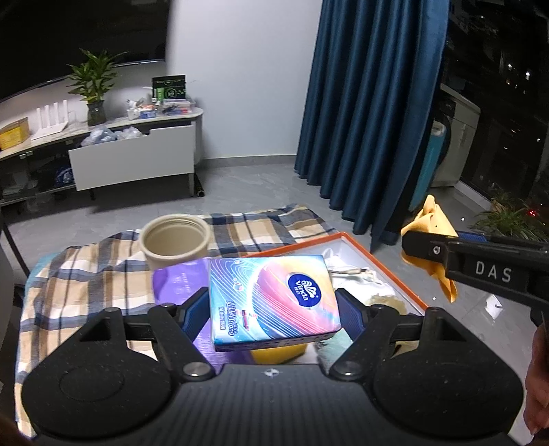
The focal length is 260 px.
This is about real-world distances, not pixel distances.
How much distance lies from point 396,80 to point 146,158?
3.744 feet

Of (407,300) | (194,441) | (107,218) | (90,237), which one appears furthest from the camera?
(107,218)

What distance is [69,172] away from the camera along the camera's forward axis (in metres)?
0.98

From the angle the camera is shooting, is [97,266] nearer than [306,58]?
Yes

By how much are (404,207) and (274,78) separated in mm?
1152

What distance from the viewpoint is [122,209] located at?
118.9cm

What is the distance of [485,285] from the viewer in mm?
82

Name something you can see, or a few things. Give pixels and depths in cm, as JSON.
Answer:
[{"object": "yellow cloth", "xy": [431, 219], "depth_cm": 15.7}, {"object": "purple pack", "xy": [180, 280], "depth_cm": 23.4}, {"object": "orange-rimmed tray", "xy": [377, 264], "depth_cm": 35.9}, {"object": "colourful tissue pack", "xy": [271, 302], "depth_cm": 12.9}, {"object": "beige round pot", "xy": [175, 240], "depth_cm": 32.3}, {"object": "TV cabinet", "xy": [134, 161], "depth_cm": 100.5}]

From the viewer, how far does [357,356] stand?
0.06m

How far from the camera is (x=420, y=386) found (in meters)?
0.04

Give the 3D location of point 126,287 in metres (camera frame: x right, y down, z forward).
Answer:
(-0.222, 0.085, 0.333)

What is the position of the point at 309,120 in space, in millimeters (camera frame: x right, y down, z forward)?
(239, -705, 1488)

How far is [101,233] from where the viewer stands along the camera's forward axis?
102.0cm

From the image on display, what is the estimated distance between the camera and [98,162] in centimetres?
92.2

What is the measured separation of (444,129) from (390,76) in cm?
47.5

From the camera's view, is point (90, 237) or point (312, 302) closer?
point (312, 302)

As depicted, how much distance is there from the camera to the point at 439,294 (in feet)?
2.96

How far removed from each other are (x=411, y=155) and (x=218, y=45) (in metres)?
1.25
